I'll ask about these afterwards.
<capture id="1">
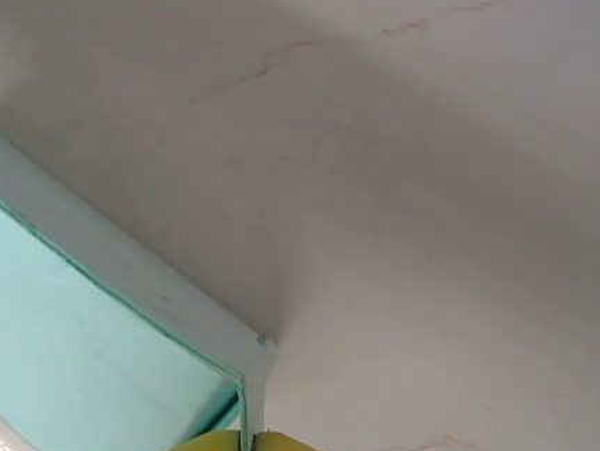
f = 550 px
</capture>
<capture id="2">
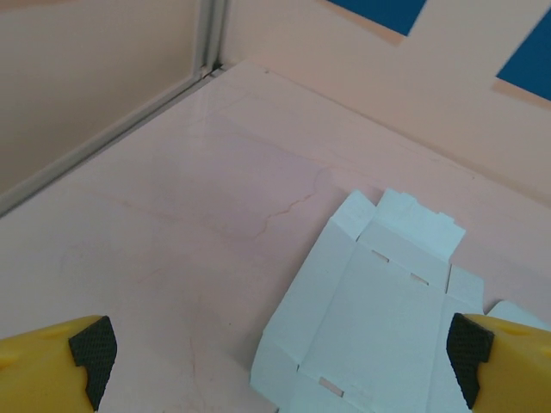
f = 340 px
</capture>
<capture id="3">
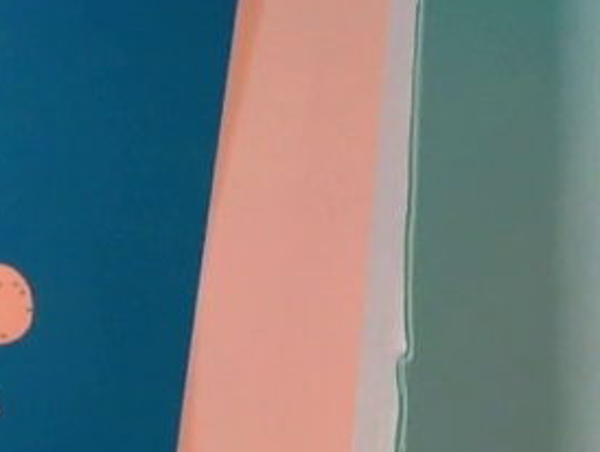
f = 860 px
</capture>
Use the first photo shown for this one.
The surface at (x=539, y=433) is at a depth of 8.5 in.
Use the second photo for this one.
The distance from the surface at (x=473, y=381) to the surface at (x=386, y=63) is 18.6 in.
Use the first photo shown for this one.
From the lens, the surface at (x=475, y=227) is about 8.8 in away.
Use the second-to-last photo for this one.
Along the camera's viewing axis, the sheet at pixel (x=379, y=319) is 11.8 in out.
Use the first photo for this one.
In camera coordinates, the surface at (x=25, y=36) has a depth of 9.0 in.
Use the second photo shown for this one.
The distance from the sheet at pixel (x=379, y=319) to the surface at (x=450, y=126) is 13.1 in.
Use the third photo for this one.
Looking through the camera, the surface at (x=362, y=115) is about 16.2 in away.
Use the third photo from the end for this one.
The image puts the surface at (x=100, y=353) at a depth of 4.6 in.
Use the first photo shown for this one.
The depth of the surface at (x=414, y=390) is 8.5 in.
